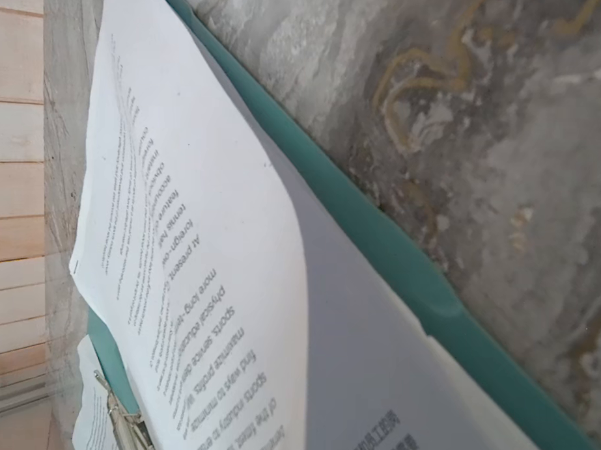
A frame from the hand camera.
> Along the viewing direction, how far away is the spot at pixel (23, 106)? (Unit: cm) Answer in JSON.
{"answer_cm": 40.5}
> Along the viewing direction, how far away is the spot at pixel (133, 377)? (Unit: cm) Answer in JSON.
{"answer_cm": 26.2}
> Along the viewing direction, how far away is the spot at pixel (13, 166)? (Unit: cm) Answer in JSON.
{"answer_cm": 43.6}
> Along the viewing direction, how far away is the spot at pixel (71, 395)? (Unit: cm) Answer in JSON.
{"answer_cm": 47.7}
